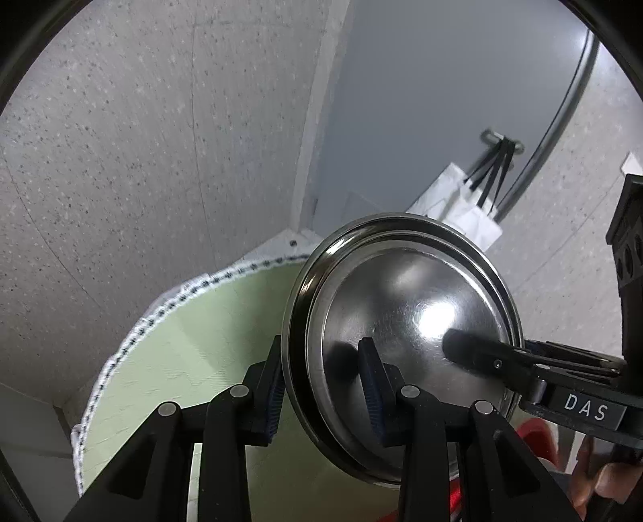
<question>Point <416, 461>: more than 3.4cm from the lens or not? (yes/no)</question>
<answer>yes</answer>
